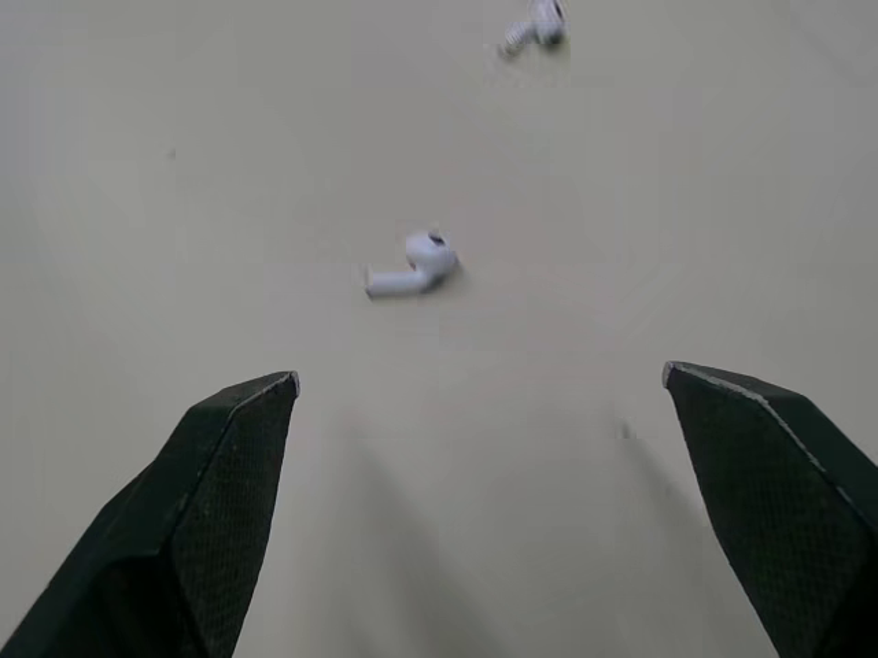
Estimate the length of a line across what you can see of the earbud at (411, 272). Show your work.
Physical size ~ 2.5 cm
Edges: (387, 295), (444, 242)
Size in the image = sqrt((444 - 387)**2 + (295 - 242)**2) = 78 px
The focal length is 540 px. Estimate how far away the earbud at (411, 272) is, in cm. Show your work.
Distance = focal length * physical size / size in the image = 540 * 2.5 / 78 = 17.3 cm
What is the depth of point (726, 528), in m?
0.082
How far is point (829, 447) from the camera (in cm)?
6.5
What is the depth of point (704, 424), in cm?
8.9
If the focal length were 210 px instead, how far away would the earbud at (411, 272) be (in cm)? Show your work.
Distance = focal length * physical size / size in the image = 210 * 2.5 / 78 = 6.7 cm
